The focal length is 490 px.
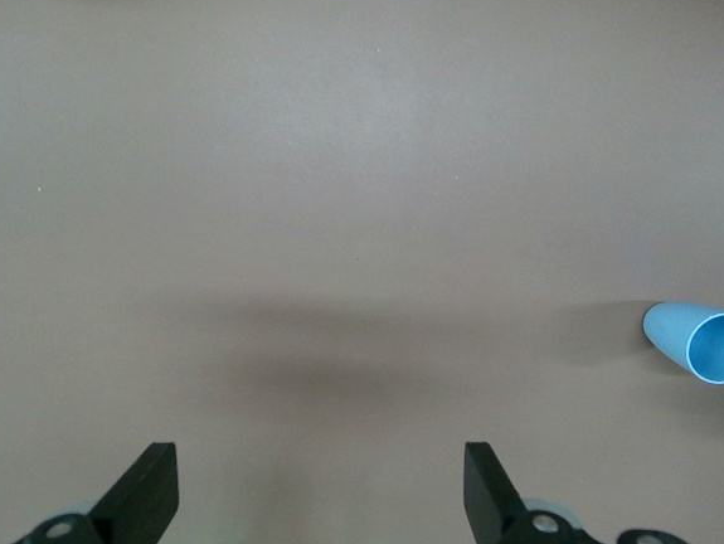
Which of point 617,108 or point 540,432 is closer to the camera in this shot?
point 617,108

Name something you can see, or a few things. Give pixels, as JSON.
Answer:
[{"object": "blue cup", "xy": [707, 338]}]

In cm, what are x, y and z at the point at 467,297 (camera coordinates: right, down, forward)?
(13.2, 3.2, 61.2)

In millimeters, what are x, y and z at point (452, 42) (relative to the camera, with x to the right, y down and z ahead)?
(104, -263, 556)

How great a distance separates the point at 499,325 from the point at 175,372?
1.371 ft

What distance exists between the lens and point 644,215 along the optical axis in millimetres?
596

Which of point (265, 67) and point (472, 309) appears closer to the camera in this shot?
point (265, 67)

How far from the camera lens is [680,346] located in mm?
533

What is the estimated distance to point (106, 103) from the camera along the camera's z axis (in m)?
0.563

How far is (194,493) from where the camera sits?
0.656 m

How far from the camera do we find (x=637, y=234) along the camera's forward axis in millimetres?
600

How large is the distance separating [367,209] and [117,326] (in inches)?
13.74

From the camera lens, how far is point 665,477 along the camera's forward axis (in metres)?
0.660

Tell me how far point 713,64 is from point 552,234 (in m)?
0.262

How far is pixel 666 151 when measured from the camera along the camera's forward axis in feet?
1.911

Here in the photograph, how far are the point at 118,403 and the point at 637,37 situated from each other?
777 millimetres

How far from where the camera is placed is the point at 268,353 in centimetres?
62.1
